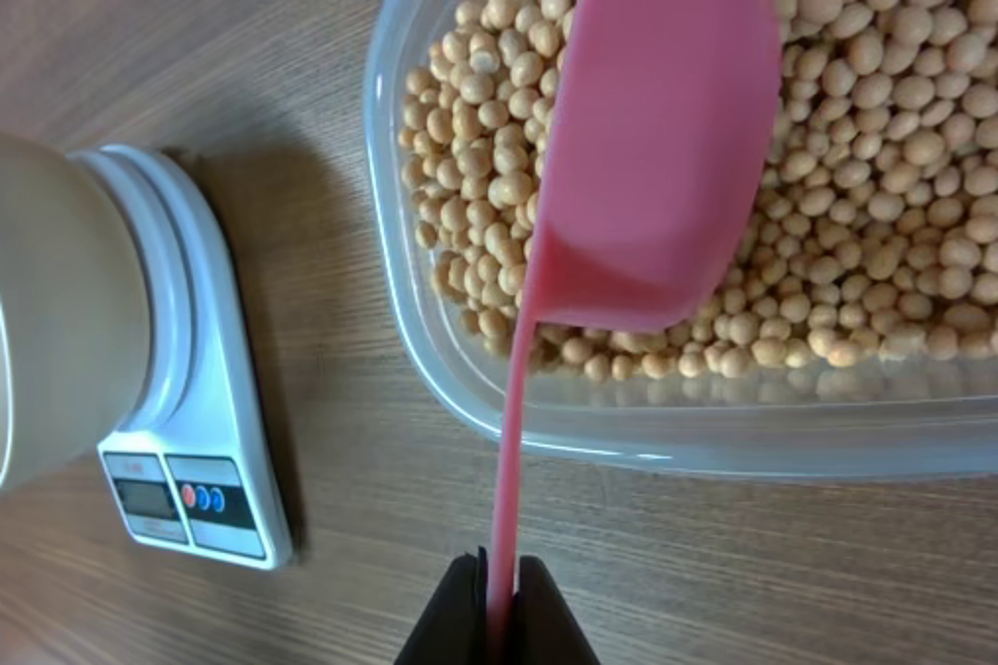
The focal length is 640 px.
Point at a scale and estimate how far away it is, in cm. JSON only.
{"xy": [184, 459], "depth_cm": 32.7}
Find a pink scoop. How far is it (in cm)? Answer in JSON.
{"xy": [666, 111], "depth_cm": 10.4}
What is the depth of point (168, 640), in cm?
42.2
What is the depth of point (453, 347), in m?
0.153
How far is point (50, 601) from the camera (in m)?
0.538
